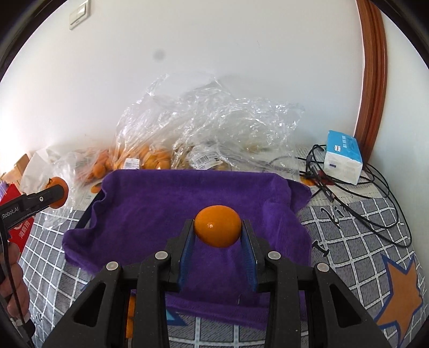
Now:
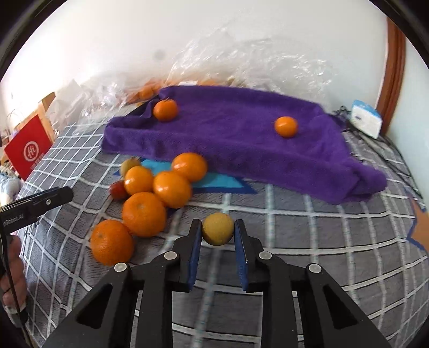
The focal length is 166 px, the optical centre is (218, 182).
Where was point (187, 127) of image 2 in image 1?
[127, 240]
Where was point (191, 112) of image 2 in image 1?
[133, 213]
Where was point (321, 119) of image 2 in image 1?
[274, 209]
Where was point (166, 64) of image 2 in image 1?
[114, 130]
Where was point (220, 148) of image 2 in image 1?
hidden
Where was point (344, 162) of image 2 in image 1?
hidden
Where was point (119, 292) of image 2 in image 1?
on the gripper
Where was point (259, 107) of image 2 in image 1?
[204, 191]
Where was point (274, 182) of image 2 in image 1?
[202, 317]
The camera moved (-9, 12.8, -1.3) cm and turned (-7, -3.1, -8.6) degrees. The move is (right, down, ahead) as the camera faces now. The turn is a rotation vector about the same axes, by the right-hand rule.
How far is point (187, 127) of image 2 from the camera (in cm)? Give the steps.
Same point in image 1: (127, 240)
Lens distortion: too large to triangulate
Estimated depth ≈ 24.6 cm
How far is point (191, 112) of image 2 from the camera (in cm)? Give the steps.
Same point in image 1: (133, 213)
Lens distortion: too large to triangulate
Estimated depth ≈ 28.3 cm
